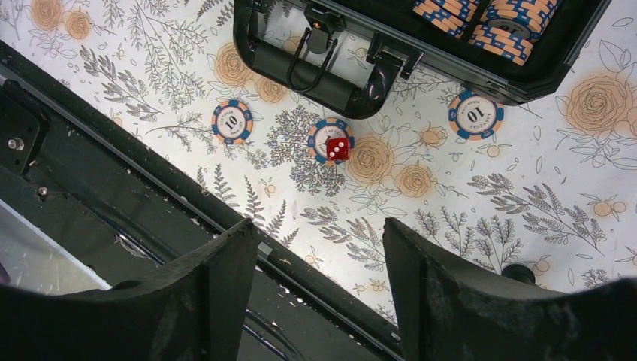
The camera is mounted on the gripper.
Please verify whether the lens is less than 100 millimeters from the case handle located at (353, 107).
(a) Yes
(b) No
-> b
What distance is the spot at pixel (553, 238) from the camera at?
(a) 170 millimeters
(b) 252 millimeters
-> b
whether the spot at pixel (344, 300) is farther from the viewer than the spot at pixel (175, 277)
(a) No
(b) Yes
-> b
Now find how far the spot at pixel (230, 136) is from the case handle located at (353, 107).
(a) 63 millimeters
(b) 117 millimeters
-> b
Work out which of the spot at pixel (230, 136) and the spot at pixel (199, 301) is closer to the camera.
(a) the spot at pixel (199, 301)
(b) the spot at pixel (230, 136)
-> a
